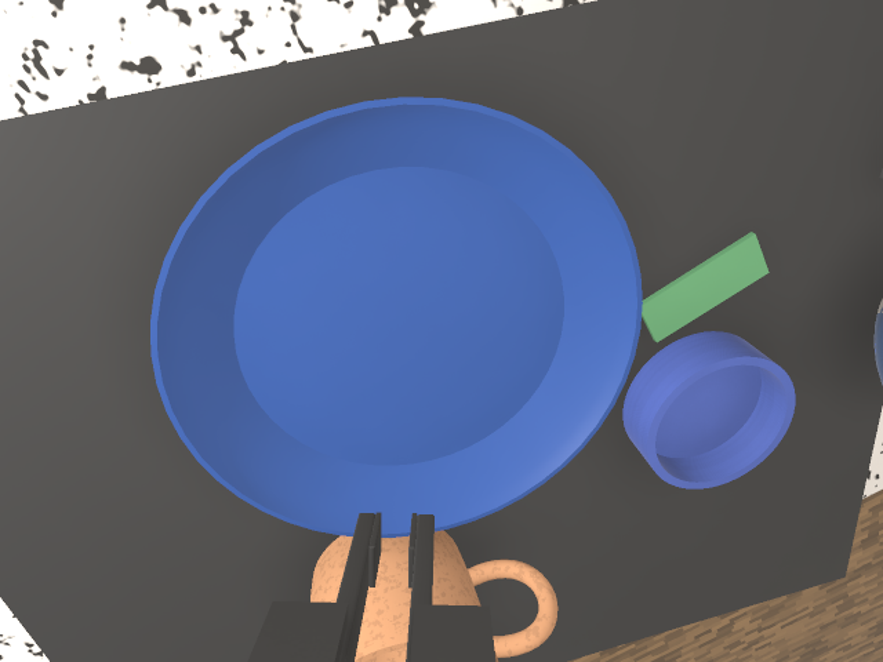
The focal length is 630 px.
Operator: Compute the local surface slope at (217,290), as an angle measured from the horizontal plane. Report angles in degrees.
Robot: 33
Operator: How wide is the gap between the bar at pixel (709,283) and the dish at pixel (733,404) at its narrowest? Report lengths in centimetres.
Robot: 0.8
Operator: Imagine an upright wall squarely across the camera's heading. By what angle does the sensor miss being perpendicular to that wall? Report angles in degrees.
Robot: 29
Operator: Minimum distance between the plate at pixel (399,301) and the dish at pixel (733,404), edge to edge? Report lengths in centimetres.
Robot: 2.3
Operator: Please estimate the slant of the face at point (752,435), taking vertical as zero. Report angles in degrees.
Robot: 0
